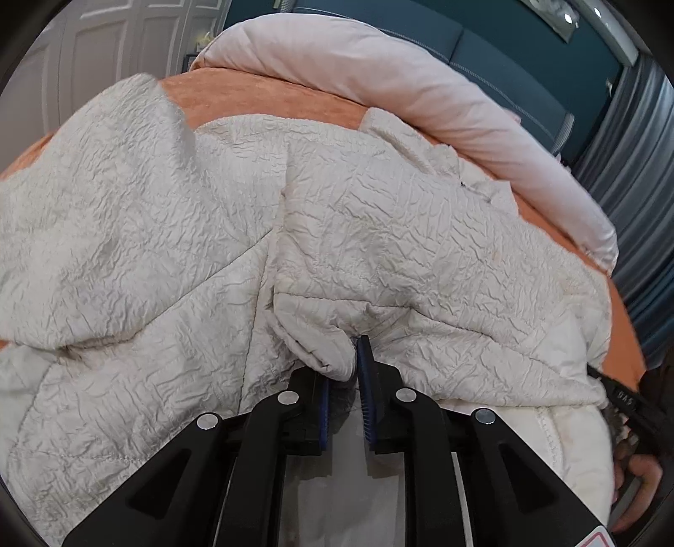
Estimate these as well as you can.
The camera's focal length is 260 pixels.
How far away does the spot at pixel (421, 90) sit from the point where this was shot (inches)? 17.8 inches
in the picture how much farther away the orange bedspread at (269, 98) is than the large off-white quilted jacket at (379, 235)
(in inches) 9.3 inches
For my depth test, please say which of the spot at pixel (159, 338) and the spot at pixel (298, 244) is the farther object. The spot at pixel (298, 244)
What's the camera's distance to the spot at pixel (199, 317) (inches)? 3.6 inches
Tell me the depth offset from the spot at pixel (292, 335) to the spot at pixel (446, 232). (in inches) 1.2 inches
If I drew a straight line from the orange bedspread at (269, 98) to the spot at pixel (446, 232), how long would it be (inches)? 15.9 inches
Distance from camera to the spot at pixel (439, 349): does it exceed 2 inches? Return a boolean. True
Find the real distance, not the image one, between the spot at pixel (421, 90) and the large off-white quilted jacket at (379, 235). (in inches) 22.1 inches
